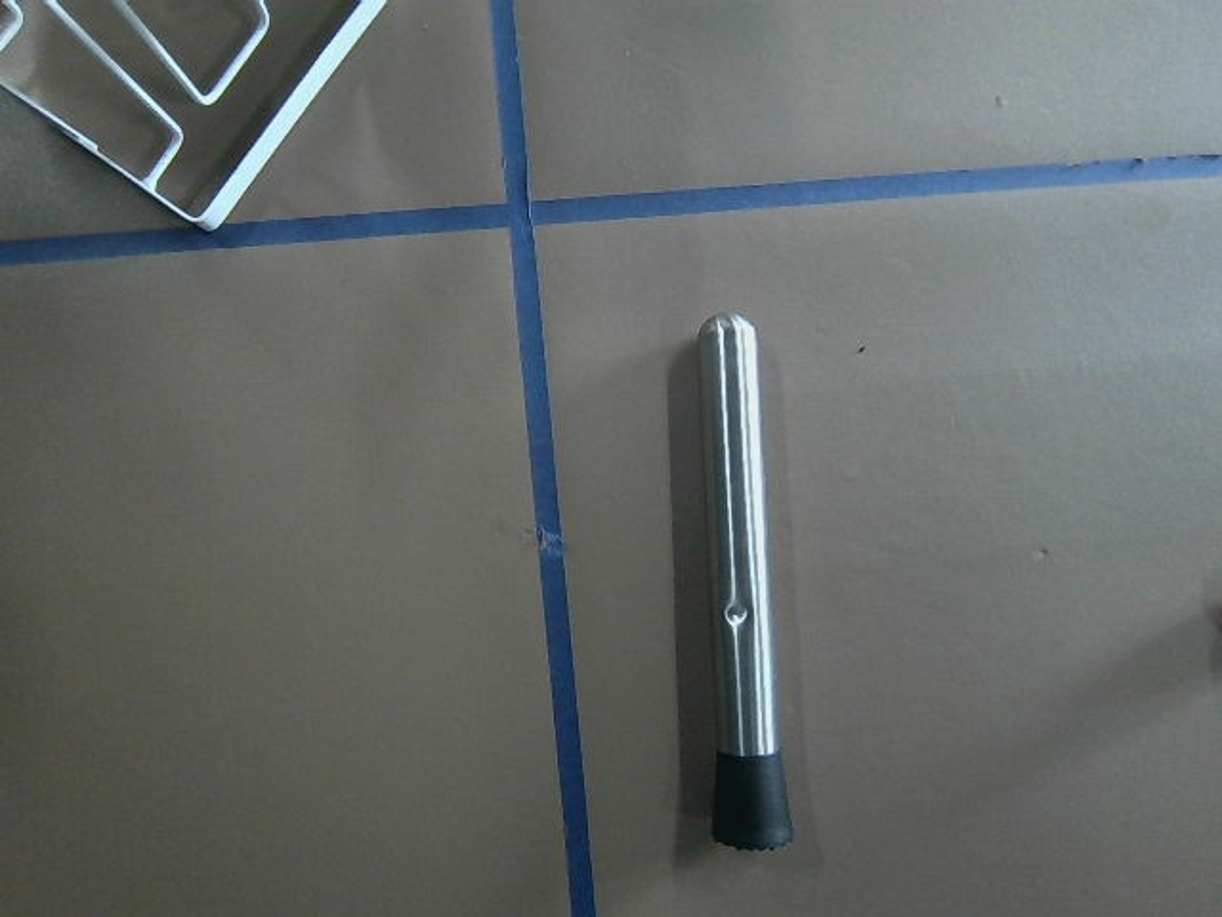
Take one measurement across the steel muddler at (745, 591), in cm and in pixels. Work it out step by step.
Physical size ≈ 20.6 cm
Edge pixels: (737, 315), (753, 848)
Apparent size = √((753 - 737)² + (848 - 315)²) = 533 px
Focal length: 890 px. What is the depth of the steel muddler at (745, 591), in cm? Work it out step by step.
Distance from the camera = focal length × physical size / apparent size = 890 × 20.6 / 533 = 34.4 cm
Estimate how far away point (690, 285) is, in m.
0.36
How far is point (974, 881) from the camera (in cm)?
37.1
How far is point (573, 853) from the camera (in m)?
0.36
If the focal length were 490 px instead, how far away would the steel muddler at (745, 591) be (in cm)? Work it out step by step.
Distance from the camera = focal length × physical size / apparent size = 490 × 20.6 / 533 = 18.9 cm
